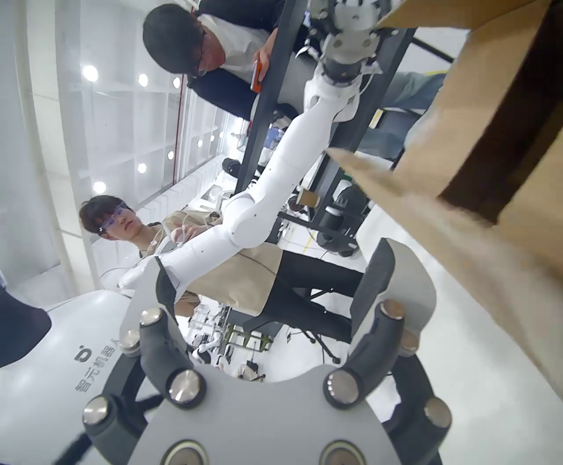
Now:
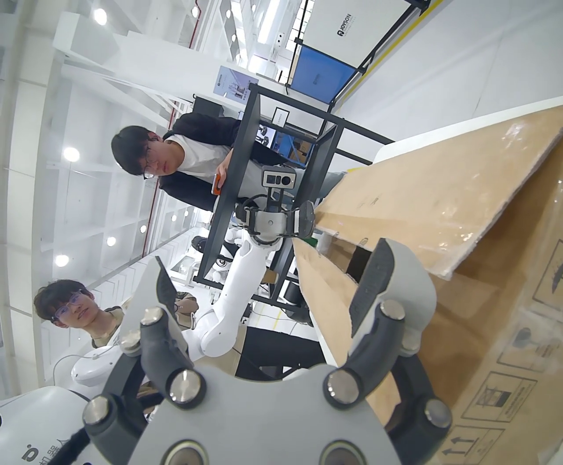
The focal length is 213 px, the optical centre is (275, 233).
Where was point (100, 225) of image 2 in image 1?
[130, 151]
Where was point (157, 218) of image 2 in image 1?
[183, 143]
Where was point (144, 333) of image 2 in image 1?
on the gripper
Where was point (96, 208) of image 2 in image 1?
[123, 133]
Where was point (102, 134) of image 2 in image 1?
[119, 46]
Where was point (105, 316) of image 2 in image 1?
[148, 231]
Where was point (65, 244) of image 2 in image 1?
[100, 170]
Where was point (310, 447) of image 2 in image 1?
on the gripper
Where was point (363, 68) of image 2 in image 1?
out of view
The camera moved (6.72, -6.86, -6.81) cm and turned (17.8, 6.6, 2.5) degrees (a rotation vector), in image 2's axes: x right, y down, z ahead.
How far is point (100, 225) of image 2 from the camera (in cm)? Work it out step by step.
Match in image 1: (130, 151)
Lens distortion: small
Without the rotation = (130, 151) rotated by (-17.8, -6.6, -2.5) degrees = (100, 224)
Shift in y = 224 - 225 = -1 px, too small to triangulate
Estimated depth ~ 390.4 cm
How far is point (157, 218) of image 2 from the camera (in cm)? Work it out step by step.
Match in image 1: (183, 143)
Lens distortion: small
Without the rotation = (183, 143) rotated by (-17.8, -6.6, -2.5) degrees = (158, 216)
Shift in y = 216 - 218 = -2 px, too small to triangulate
Estimated depth ~ 495.4 cm
